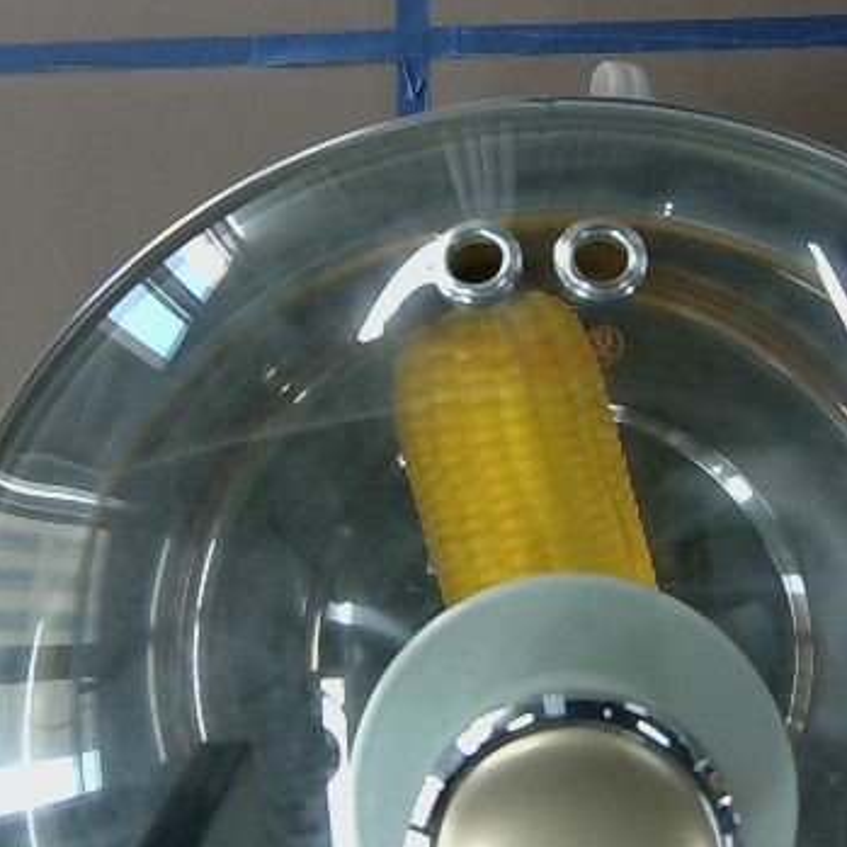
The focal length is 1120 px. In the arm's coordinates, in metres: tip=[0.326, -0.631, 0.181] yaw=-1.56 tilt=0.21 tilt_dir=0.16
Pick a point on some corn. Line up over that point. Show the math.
Corn: pixel (518, 476)
Spot straight below the gripper: (590, 758)
Error right in the image ≈ -0.012 m
Error up in the image ≈ 0.039 m
Image right, in the arm's axes = (cos(yaw), sin(yaw)) = (cos(-1.56), sin(-1.56)) = (0.011, -1.000)
Image up, in the arm's axes = (-sin(yaw), cos(yaw)) = (1.000, 0.011)
Move = error right · image right + error up · image up = -0.012 · (0.011, -1.000) + 0.039 · (1.000, 0.011) = (0.039, 0.012) m
Target = tip + move = (0.326, -0.631) + (0.039, 0.012) = (0.365, -0.619) m
Distance to move = √(0.039² + 0.012²) = 0.041 m
Lined up before the move (within 0.02 m)? 0.041 ≥ 0.02, so no
